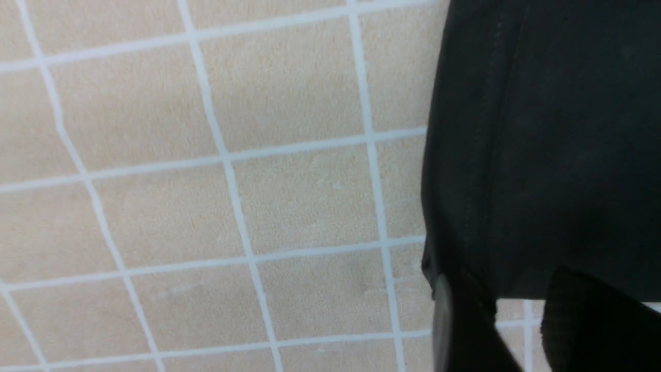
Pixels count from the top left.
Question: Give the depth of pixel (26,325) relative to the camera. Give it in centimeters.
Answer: It's about 18.9 centimeters away.

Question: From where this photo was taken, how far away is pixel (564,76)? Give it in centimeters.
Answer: About 13.8 centimeters from the camera.

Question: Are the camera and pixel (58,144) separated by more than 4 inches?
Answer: Yes.

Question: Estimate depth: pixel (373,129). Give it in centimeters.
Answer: It's about 15.1 centimeters away.

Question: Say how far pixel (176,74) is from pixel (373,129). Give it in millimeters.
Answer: About 64 millimeters, straight-line.

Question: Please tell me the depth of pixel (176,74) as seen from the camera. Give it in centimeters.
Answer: The depth is 14.6 centimeters.

